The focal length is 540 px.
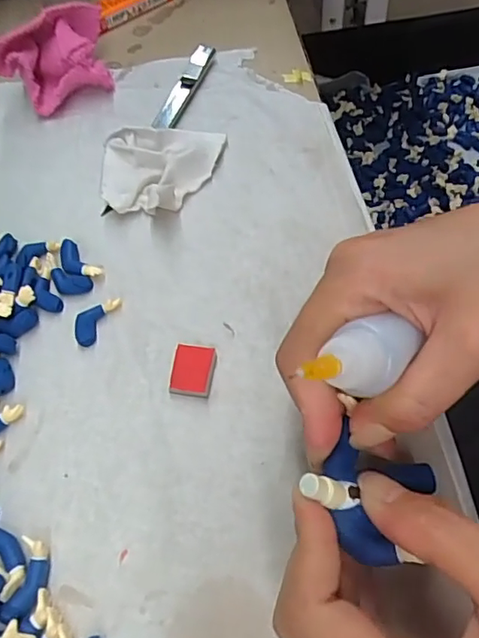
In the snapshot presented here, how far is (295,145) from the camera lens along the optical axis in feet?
1.004

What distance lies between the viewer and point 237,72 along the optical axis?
1.118ft

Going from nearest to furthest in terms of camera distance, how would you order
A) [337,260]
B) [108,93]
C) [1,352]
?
[337,260], [1,352], [108,93]

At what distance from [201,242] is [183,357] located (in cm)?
6.9

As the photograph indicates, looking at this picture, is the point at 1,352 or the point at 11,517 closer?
the point at 11,517

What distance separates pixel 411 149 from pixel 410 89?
8.7 cm

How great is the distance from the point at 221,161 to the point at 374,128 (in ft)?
1.261

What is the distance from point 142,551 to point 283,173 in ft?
0.666

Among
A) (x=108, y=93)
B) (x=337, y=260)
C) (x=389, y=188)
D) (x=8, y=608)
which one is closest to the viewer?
(x=337, y=260)

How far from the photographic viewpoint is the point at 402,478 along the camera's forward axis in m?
0.190

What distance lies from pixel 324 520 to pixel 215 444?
0.076m

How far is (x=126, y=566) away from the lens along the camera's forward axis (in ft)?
0.686

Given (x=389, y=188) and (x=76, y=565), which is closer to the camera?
(x=76, y=565)

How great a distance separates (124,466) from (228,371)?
6.0 cm

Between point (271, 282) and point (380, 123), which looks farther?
point (380, 123)

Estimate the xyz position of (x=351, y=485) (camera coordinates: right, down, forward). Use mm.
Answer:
(36, 54, 175)

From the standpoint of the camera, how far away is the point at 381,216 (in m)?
0.552

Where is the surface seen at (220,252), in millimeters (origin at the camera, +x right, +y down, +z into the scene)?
(-10, -34, 277)

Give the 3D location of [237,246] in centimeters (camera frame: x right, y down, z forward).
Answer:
(-0.1, -3.8, 27.8)

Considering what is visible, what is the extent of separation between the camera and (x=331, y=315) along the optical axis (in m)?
0.169

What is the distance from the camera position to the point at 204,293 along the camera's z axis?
0.266 m

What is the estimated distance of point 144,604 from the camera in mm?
202

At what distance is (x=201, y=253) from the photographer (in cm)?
27.8
